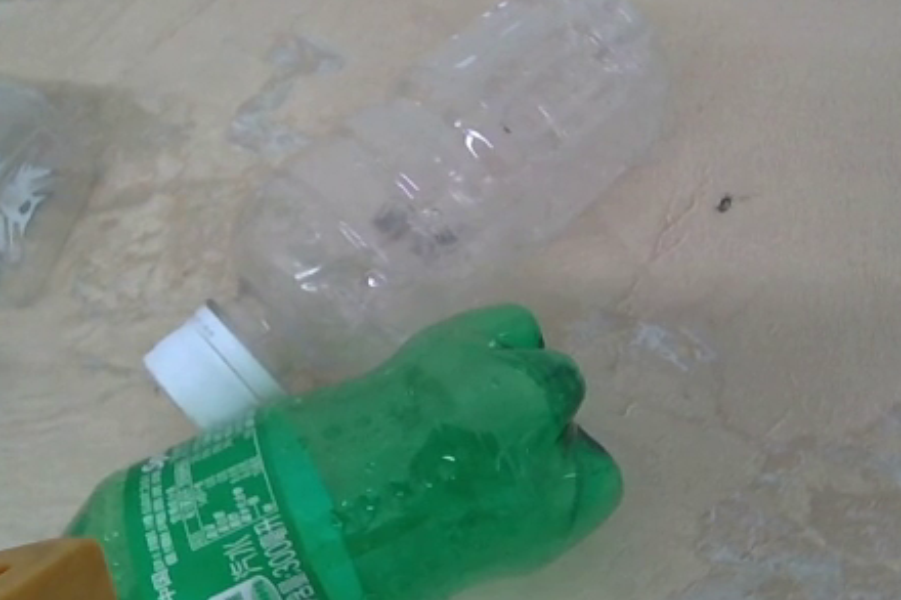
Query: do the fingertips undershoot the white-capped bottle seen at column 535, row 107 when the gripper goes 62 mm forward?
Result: yes
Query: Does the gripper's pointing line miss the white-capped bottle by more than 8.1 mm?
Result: yes
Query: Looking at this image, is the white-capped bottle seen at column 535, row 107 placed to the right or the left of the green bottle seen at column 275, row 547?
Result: right
